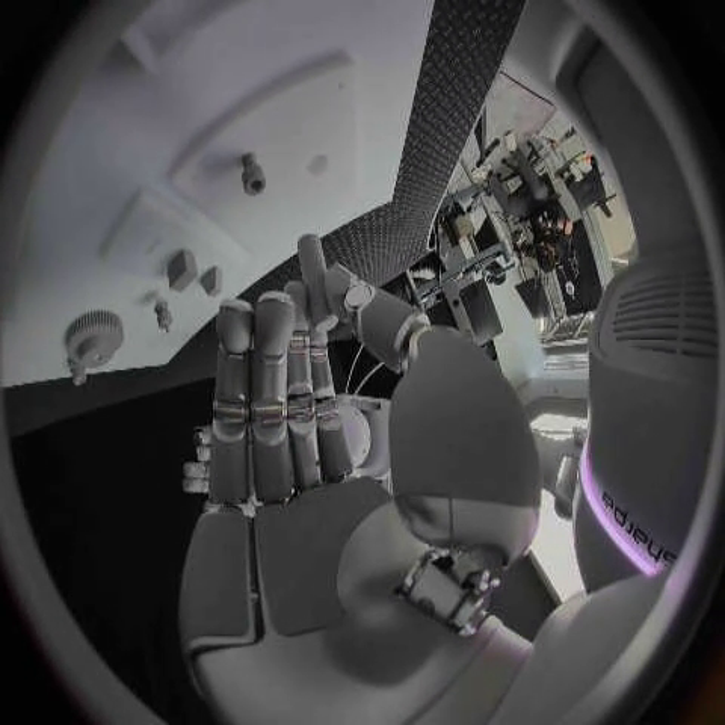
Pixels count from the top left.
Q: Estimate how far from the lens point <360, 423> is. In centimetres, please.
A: I'd estimate 28.9 cm.
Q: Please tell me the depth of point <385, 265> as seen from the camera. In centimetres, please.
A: Somewhere near 45.6 cm.
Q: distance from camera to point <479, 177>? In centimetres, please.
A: I'd estimate 161.2 cm.
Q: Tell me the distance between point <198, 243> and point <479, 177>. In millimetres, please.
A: Just about 2576 mm.
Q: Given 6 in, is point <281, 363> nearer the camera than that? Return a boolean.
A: true
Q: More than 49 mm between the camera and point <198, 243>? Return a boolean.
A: true
